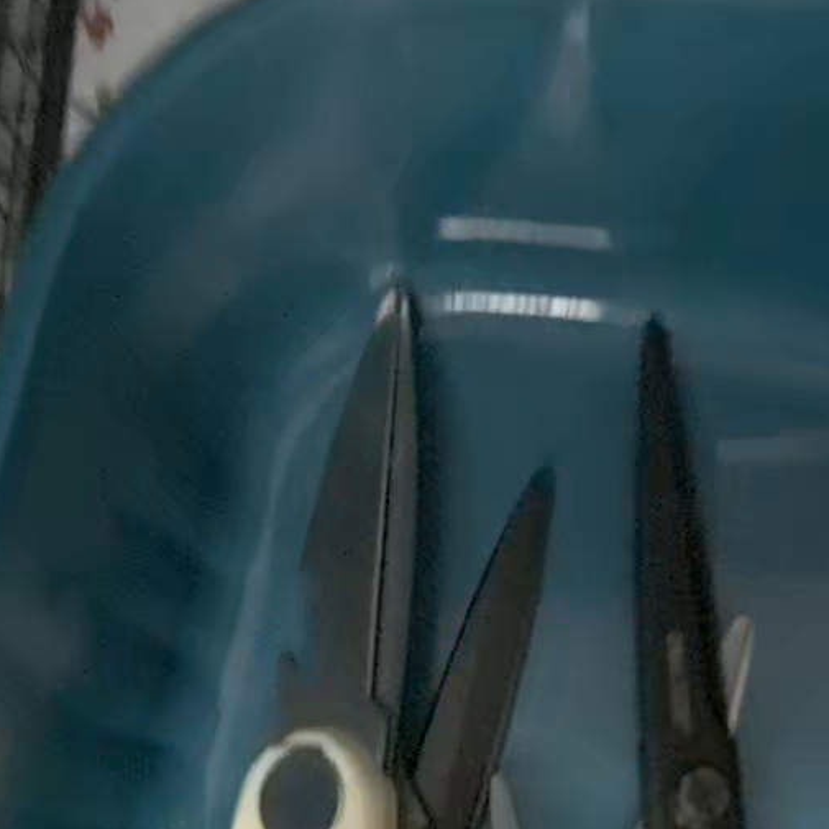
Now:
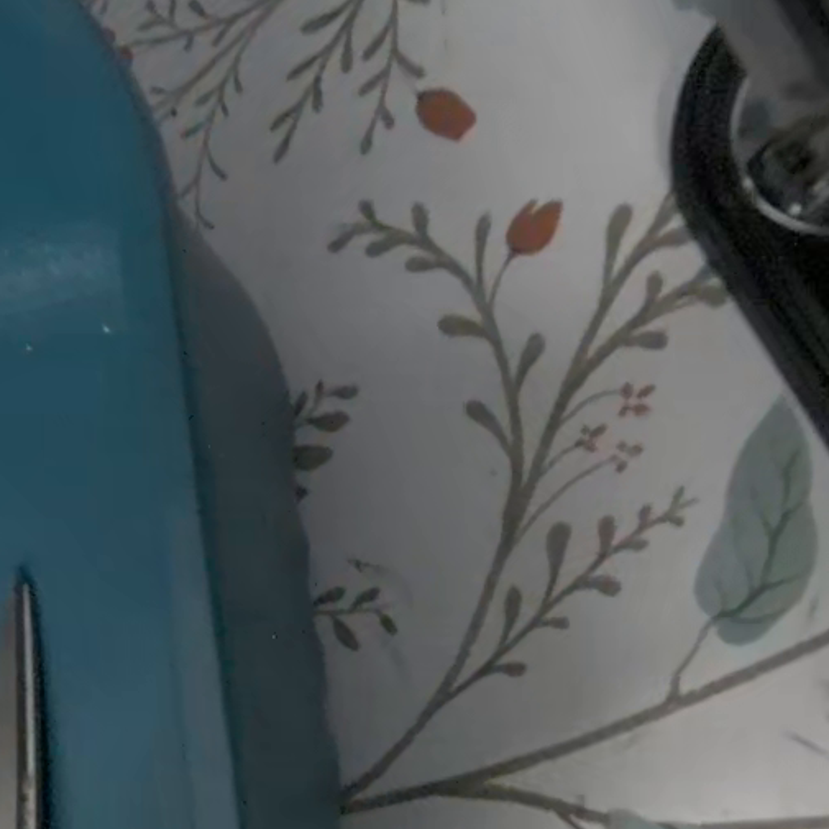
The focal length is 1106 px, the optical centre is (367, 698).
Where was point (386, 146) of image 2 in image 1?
out of view
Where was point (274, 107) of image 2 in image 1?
out of view
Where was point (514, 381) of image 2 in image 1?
out of view
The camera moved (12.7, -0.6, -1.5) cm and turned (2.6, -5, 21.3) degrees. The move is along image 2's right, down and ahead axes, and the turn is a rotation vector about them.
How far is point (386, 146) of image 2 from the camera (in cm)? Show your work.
Same point in image 1: out of view, so can't triangulate
Depth ≈ 17.1 cm
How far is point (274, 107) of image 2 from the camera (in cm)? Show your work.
Same point in image 1: out of view, so can't triangulate
Depth ≈ 17.9 cm
